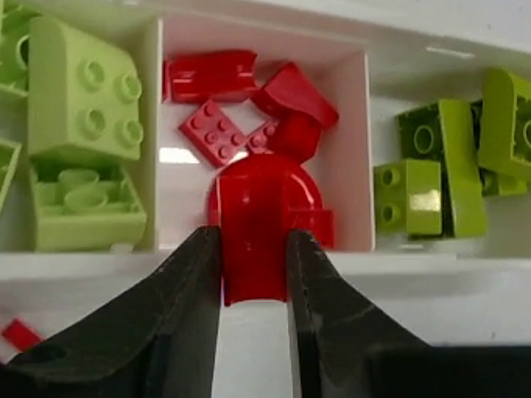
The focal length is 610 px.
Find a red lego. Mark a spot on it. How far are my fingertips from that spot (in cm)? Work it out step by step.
Where the fingertips would meet: pixel (262, 241), depth ≈ 14.9 cm
Red lego: pixel (209, 128), depth ≈ 24.5 cm
Forward = object depth - fingertip depth = 24.5 - 14.9 = 9.6 cm
Right of the fingertips ≈ -2.5 cm
Down from the fingertips ≈ -3.5 cm
Total distance = √(forward² + right² + down²) = √(9.6² + (-2.5)² + (-3.5)²) = 10.5 cm
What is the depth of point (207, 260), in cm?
11.9
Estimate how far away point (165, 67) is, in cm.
24.1
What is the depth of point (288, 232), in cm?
14.4
